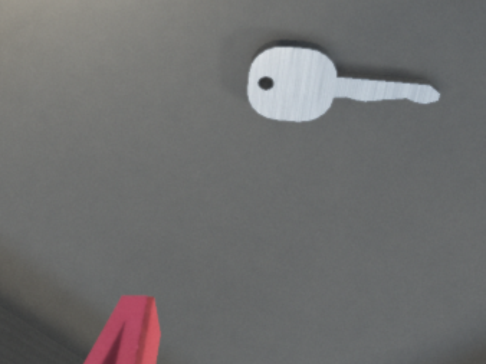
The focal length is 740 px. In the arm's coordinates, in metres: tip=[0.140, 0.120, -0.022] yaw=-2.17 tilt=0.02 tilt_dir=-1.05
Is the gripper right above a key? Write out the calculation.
Key: at (318, 82)
Going straight down, the gripper lands at: (352, 93)
Gap right in the picture ≈ -0.009 m
Gap up in the picture ≈ 0.006 m
Picture right, in the arm's axes = (cos(yaw), sin(yaw)) = (cos(-2.17), sin(-2.17)) = (-0.564, -0.826)
Picture up, in the arm's axes = (-sin(yaw), cos(yaw)) = (0.826, -0.564)
Move = gap right × picture right + gap up × picture up = -0.009 × (-0.564, -0.826) + 0.006 × (0.826, -0.564) = (0.010, 0.004) m
New position = tip + move = (0.140, 0.120) + (0.010, 0.004) = (0.150, 0.124) m
Length of the move = √(0.010² + 0.004²) = 0.011 m
Lined up (within 0.02 m)? 0.011 < 0.02, so yes
